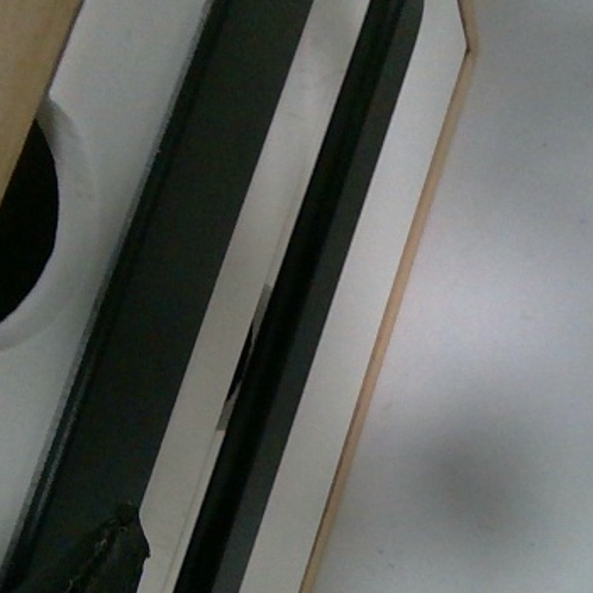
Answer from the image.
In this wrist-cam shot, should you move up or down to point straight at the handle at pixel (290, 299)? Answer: up
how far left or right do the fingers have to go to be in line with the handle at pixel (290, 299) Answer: 1.8 cm left
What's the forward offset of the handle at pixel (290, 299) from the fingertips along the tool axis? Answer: ~3.7 cm
